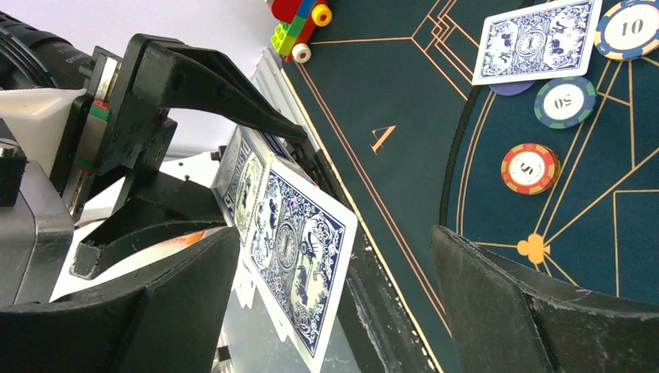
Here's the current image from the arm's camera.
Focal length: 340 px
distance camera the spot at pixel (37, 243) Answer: 93 mm.
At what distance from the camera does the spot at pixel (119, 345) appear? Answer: 67 mm.
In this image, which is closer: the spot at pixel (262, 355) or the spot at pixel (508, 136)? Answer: The spot at pixel (508, 136).
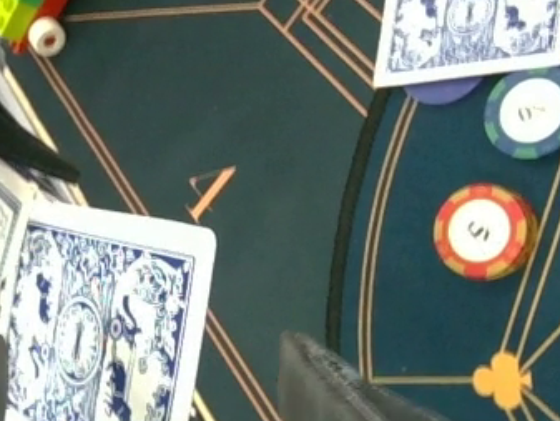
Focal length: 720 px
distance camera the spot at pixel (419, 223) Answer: 368 mm.
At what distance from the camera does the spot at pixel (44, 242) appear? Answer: 185 mm.
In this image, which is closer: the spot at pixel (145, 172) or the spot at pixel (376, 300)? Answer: The spot at pixel (376, 300).
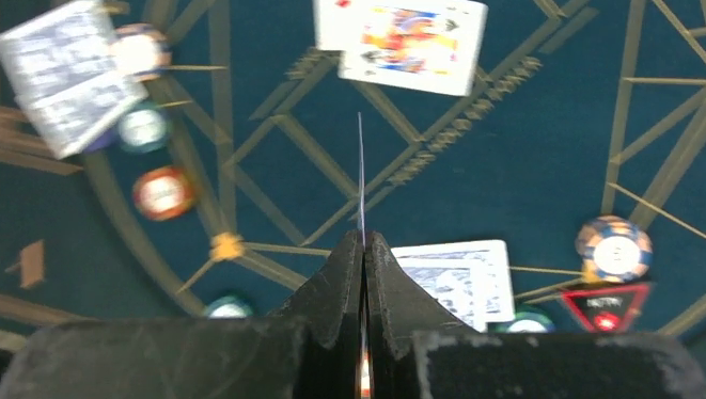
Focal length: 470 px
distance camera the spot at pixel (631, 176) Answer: 316 mm.
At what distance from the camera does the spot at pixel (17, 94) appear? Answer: 394 mm.
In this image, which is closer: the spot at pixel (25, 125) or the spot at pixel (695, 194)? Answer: The spot at pixel (695, 194).
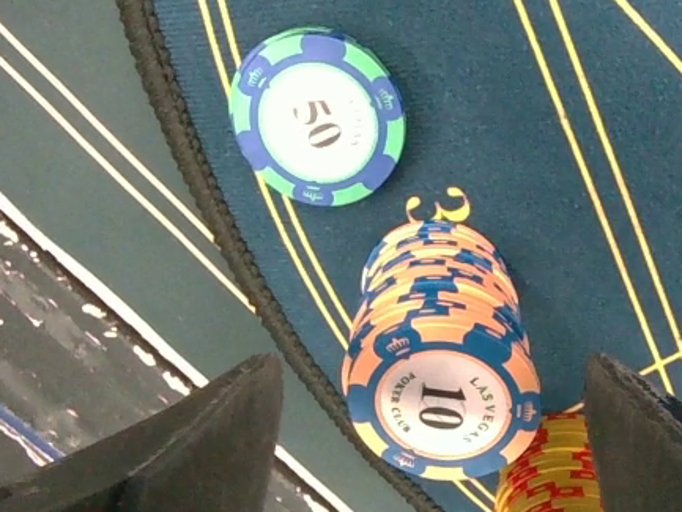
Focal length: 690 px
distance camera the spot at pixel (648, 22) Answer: 146 mm.
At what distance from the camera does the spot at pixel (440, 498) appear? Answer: 223 mm.
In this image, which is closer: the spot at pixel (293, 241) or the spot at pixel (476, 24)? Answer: The spot at pixel (476, 24).
